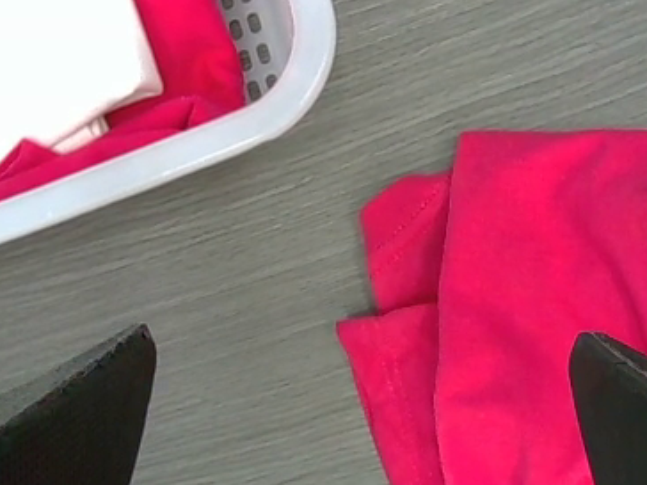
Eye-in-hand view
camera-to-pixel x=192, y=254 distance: 0.346 m
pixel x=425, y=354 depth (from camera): 0.298 m
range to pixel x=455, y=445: 0.272 m
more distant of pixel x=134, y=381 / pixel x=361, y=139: pixel x=361, y=139
